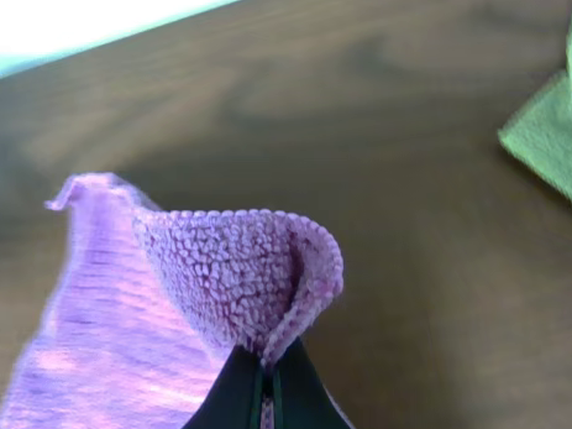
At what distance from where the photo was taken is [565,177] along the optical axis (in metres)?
0.205

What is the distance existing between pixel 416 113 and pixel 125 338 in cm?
21.2

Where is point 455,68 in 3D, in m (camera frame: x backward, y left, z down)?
(-0.234, -0.097, -0.084)

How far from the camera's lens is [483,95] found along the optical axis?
0.744ft

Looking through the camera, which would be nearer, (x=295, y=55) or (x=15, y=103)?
(x=295, y=55)

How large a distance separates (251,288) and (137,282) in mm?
171

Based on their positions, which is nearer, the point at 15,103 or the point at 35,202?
the point at 35,202

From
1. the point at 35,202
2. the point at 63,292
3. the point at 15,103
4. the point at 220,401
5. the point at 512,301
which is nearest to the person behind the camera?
the point at 220,401

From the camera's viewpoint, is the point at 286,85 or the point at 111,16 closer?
the point at 286,85

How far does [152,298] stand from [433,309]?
0.153m

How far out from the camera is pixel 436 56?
23.8 centimetres

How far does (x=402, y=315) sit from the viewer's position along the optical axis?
0.684 feet

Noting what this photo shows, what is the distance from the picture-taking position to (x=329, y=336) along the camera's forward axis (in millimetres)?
213

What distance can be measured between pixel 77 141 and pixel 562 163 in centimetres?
30.0

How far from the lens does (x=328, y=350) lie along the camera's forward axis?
212mm

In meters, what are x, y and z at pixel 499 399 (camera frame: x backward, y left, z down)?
(-0.191, -0.100, 0.087)

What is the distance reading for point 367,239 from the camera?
8.73 inches

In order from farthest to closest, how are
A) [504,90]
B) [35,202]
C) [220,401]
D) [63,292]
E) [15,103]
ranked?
[15,103]
[35,202]
[63,292]
[504,90]
[220,401]

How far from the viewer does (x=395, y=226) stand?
0.723ft

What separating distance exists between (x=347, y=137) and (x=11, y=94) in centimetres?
27.0

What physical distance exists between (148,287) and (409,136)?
0.569 ft

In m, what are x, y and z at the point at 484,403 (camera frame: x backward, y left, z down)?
(-0.192, -0.093, 0.089)

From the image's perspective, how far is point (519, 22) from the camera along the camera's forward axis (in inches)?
9.16
